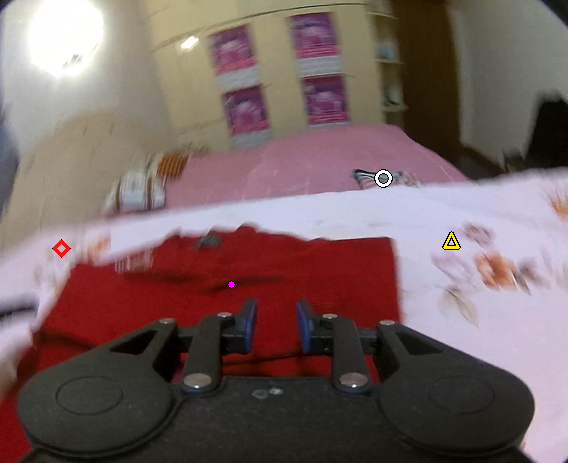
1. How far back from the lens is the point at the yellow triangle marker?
The point at the yellow triangle marker sits about 25.9 cm away.
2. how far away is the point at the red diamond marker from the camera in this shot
Around 46.3 cm.
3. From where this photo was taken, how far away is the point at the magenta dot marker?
The point at the magenta dot marker sits about 22.3 cm away.
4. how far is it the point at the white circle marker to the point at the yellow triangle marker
It comes to 72.7 cm.
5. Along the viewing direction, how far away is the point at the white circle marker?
I'd say 91.6 cm.
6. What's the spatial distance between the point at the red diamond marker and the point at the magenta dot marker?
Estimated: 52.6 cm.
